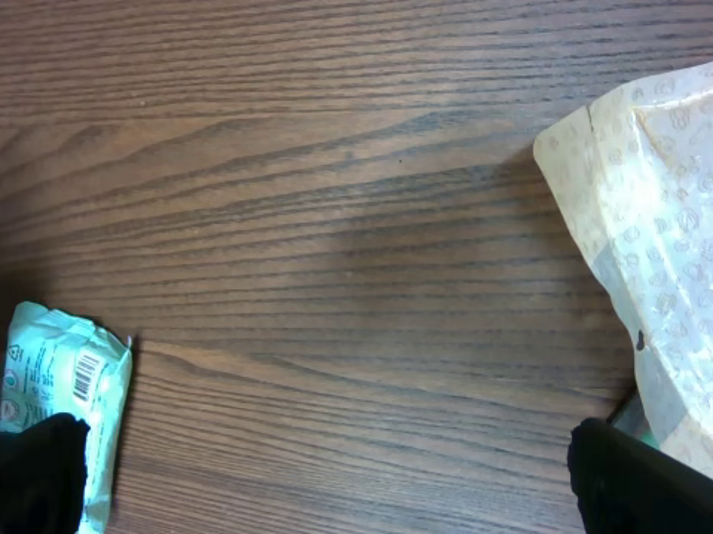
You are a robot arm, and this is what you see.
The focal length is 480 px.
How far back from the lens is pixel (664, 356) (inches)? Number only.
6.5
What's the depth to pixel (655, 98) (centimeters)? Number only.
15.3
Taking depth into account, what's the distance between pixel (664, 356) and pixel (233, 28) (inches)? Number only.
8.8
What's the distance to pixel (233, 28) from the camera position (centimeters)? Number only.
22.5
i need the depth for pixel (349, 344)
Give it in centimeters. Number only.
23.6
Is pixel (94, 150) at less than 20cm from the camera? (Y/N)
N.
